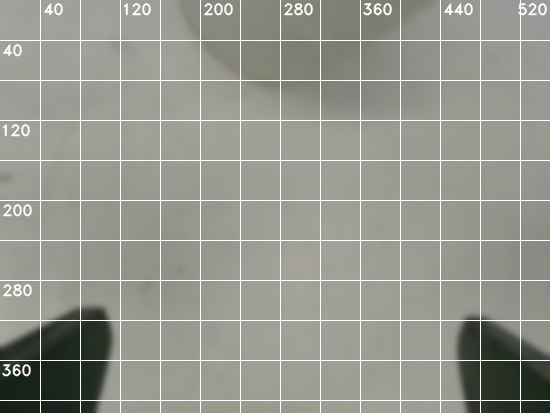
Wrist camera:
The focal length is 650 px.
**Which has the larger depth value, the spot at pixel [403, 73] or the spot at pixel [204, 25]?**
The spot at pixel [403, 73] is further away.

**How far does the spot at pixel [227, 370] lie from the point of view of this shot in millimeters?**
I'd estimate 458 mm.

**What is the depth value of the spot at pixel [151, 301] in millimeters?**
The camera is 447 mm from the spot at pixel [151, 301].

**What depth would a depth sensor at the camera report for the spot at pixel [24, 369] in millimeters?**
Looks like 106 mm.

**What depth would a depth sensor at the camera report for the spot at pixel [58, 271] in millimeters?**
425 mm from the camera.

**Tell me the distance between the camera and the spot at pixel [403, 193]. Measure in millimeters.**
573 mm or so.

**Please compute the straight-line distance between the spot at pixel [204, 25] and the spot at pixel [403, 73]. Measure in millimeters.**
Around 208 mm, point to point.

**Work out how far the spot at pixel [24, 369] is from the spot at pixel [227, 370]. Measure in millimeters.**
I get 364 mm.

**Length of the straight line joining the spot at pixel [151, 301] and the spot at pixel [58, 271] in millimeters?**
Approximately 64 mm.

